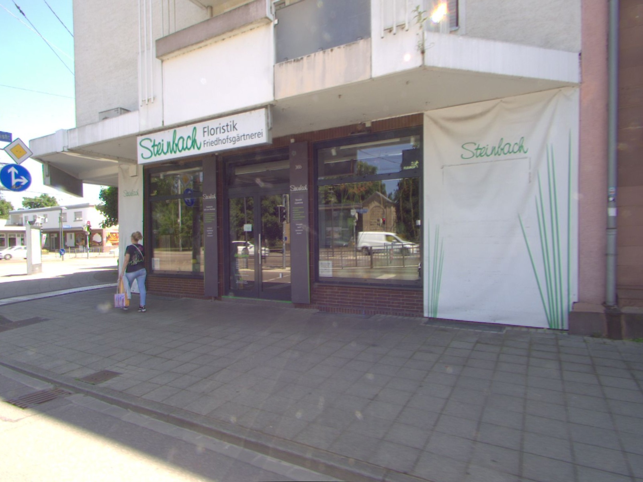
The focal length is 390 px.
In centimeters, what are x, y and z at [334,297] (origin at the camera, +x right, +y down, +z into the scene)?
(24, 103, 741)

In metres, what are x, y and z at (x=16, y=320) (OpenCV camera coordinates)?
(-6.06, 1.52, 7.52)

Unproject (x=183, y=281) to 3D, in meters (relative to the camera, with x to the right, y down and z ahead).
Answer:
(-3.31, 0.94, 9.25)

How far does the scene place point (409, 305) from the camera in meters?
6.74

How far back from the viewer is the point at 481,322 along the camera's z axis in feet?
20.2

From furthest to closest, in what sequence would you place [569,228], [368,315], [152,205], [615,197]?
[152,205], [368,315], [569,228], [615,197]

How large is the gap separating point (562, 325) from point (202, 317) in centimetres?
576

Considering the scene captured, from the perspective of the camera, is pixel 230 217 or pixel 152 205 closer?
pixel 230 217

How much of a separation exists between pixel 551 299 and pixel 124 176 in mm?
9832

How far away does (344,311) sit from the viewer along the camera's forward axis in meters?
7.23

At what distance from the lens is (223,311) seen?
7.61 meters

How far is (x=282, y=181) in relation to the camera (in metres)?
9.52

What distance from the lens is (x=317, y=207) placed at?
299 inches

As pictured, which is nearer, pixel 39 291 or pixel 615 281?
pixel 615 281

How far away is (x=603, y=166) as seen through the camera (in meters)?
5.47

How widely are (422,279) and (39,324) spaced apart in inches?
276

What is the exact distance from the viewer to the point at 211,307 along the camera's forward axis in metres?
8.01

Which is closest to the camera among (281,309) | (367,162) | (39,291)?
(281,309)

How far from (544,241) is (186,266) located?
7623 mm

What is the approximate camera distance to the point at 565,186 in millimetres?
5685

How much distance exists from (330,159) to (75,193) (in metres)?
8.13

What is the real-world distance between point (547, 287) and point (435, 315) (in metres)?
1.63

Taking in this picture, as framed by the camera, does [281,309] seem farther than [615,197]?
Yes
